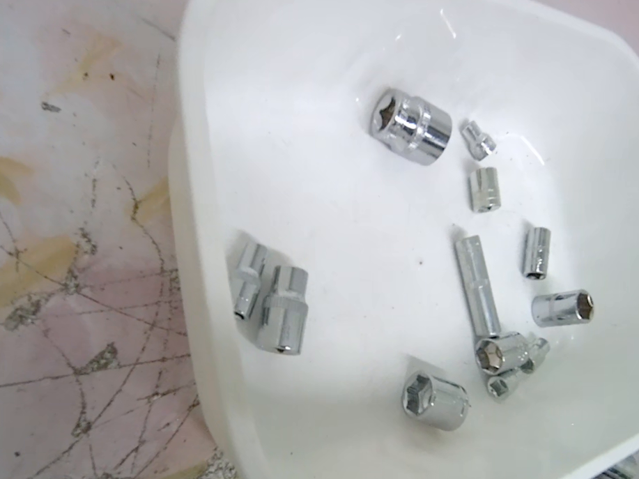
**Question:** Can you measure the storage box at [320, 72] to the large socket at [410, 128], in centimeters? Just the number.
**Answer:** 4.5

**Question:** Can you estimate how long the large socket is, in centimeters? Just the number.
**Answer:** 3.6

